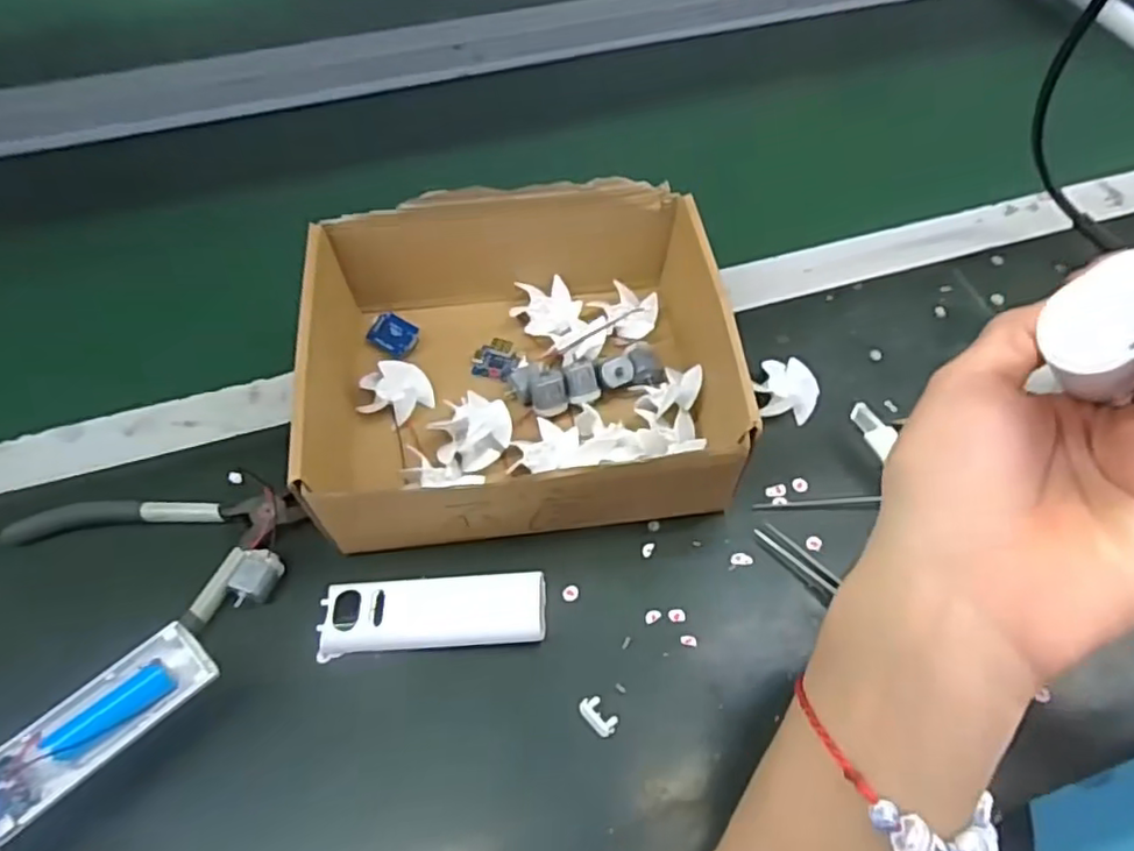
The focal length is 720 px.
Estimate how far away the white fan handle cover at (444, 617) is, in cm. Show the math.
Opposite edges: (317, 626), (544, 604)
Physical size: about 10.9 cm
Apparent size = sqrt((544 - 317)^2 + (626 - 604)^2) = 228 px
Depth = focal length * physical size / apparent size = 720 * 10.9 / 228 = 34.4 cm
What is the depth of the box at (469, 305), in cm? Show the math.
Opposite edges: (293, 367), (748, 367)
Physical size: about 24.6 cm
Apparent size = 748 - 293 = 455 px
Depth = focal length * physical size / apparent size = 720 * 24.6 / 455 = 38.9 cm
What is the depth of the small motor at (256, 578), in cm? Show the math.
Opposite edges: (256, 549), (256, 604)
Physical size: about 2.7 cm
Apparent size = 604 - 549 = 55 px
Depth = focal length * physical size / apparent size = 720 * 2.7 / 55 = 35.3 cm
